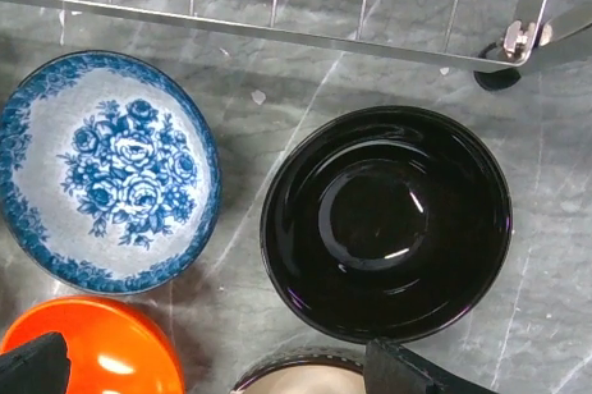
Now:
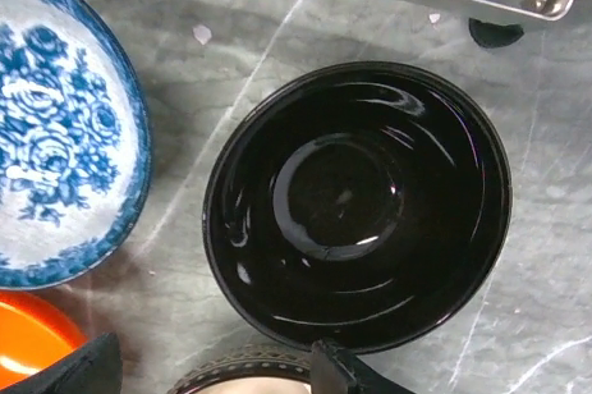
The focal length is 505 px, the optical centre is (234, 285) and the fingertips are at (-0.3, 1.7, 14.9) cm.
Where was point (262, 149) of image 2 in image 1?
[306, 180]
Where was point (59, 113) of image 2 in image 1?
[150, 162]
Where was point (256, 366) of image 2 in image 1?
[307, 357]
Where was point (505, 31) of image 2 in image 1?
[500, 76]
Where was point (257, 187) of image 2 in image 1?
[304, 211]
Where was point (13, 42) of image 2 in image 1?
[118, 113]
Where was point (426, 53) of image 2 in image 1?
[440, 98]
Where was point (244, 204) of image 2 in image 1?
[294, 227]
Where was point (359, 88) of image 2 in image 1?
[381, 129]
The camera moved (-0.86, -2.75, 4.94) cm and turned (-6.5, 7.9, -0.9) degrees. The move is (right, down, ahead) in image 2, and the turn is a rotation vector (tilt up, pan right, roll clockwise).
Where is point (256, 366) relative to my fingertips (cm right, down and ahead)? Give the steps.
Match in image 1: (307, 357)
Lens distortion: small
Corrected for the turn = (307, 357) rotated by (6.5, -7.9, 0.9) degrees = (236, 299)
Parallax in y = 299 - 366 = -67 px
Pixels from centre = 299 - 285 = 14 px
Depth = (focal length * move down - pixels from centre * move ahead) / parallax = (505 * (-2.75) - 14 * 4.94) / (-67) = (-1388.75 - 69.16) / (-67) = -1457.91 / (-67) = 21.8 cm
Right of the camera = (x - centre x) * depth / focal length = (256 - 234) * 21.8 / 505 = 0.9 cm
Down from the camera = (y - centre y) * depth / focal length = (366 - 285) * 21.8 / 505 = 3.5 cm
From the fingertips = (right, down, depth) - fingertips = (0.9, 3.5, 21.8) - (-0.3, 1.7, 14.9) = (1.2, 1.8, 6.9) cm
Would the fingertips close on that exact spot? no
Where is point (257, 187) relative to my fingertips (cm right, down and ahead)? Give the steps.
Match in image 1: (304, 211)
Lens distortion: small
Corrected for the turn = (304, 211) rotated by (6.5, -7.9, 0.9) degrees = (236, 153)
Parallax in y = 153 - 187 = -34 px
Pixels from centre = 153 - 285 = -132 px
Depth = (focal length * move down - pixels from centre * move ahead) / parallax = (505 * (-2.75) - (-132) * 4.94) / (-34) = (-1388.75 - (-652.08)) / (-34) = -736.67 / (-34) = 21.7 cm
Right of the camera = (x - centre x) * depth / focal length = (257 - 234) * 21.7 / 505 = 1.0 cm
Down from the camera = (y - centre y) * depth / focal length = (187 - 285) * 21.7 / 505 = -4.2 cm
From the fingertips = (right, down, depth) - fingertips = (1.0, -4.2, 21.7) - (-0.3, 1.7, 14.9) = (1.3, -5.9, 6.8) cm
Would the fingertips close on that exact spot? no
